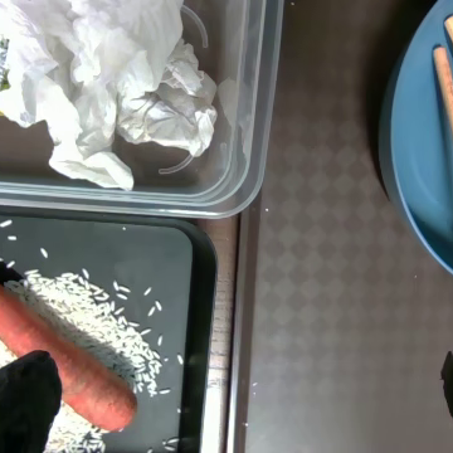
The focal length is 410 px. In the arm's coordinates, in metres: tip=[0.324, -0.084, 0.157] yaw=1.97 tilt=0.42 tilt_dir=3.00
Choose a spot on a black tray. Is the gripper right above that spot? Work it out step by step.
Black tray: pixel (142, 251)
Where the gripper would land: (187, 256)
Gap right in the picture: about -0.026 m
Gap up in the picture: about 0.005 m
Picture right, in the arm's axes = (cos(yaw), sin(yaw)) = (cos(1.97), sin(1.97)) = (-0.389, 0.921)
Picture up, in the arm's axes = (-sin(yaw), cos(yaw)) = (-0.921, -0.389)
Move = gap right * picture right + gap up * picture up = -0.026 * (-0.389, 0.921) + 0.005 * (-0.921, -0.389) = (0.006, -0.026) m
Goal = tip + move = (0.324, -0.084) + (0.006, -0.026) = (0.330, -0.110) m
Length of the move = sqrt(0.006^2 + (-0.026)^2) = 0.027 m
Lined up (within 0.02 m)? 0.027 >= 0.02, so no
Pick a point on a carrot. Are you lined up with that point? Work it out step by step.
Carrot: pixel (98, 395)
Where the gripper would land: (187, 256)
Gap right in the picture: about -0.051 m
Gap up in the picture: about -0.073 m
Picture right, in the arm's axes = (cos(yaw), sin(yaw)) = (cos(1.97), sin(1.97)) = (-0.389, 0.921)
Picture up, in the arm's axes = (-sin(yaw), cos(yaw)) = (-0.921, -0.389)
Move = gap right * picture right + gap up * picture up = -0.051 * (-0.389, 0.921) + (-0.073) * (-0.921, -0.389) = (0.087, -0.019) m
Goal = tip + move = (0.324, -0.084) + (0.087, -0.019) = (0.411, -0.103) m
Length of the move = sqrt(0.087^2 + (-0.019)^2) = 0.089 m
Lined up (within 0.02 m)? 0.089 >= 0.02, so no
